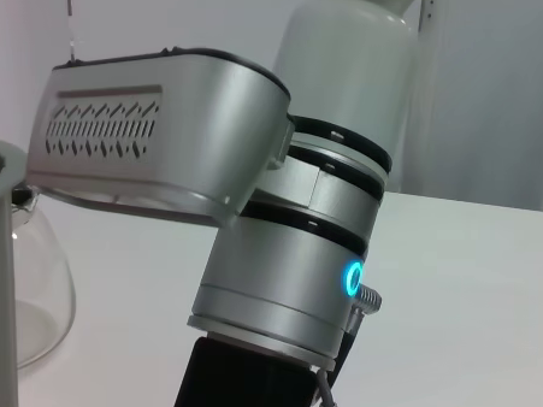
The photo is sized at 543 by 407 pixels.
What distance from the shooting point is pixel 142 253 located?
0.649 m

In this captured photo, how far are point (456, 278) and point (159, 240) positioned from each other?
0.268 m

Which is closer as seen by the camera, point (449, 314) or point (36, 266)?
point (36, 266)

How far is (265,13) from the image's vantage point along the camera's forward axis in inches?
31.38

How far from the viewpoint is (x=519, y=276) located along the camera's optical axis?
650 millimetres

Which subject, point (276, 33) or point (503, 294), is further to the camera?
point (276, 33)

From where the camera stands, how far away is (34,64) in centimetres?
76.3

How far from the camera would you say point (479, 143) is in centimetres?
86.3

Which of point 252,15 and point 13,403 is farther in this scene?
point 252,15

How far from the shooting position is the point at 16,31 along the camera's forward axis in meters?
0.722

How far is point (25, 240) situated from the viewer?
1.570ft

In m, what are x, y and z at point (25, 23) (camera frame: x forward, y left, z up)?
(0.738, 0.246, 0.181)

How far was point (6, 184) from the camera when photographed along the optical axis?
0.272m

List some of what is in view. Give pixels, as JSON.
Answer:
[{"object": "glass vessel", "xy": [36, 289]}]

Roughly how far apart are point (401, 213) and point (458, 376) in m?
0.283

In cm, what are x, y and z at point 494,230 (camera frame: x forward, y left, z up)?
(74.0, -22.4, -2.7)

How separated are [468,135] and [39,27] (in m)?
0.492

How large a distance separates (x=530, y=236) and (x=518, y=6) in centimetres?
26.0
